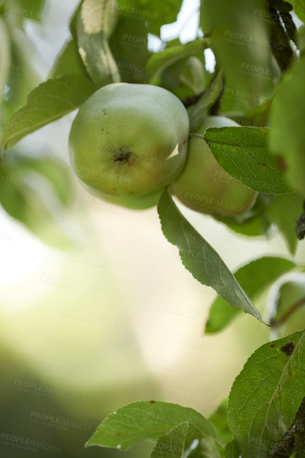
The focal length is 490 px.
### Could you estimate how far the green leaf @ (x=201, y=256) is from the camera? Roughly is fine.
27 centimeters

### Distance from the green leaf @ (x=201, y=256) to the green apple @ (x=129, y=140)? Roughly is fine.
7 centimeters

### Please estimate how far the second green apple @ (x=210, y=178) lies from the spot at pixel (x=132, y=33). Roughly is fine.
12 centimeters

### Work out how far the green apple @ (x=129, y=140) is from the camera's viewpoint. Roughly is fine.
25 centimeters

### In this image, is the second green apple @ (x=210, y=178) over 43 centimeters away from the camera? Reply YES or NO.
NO

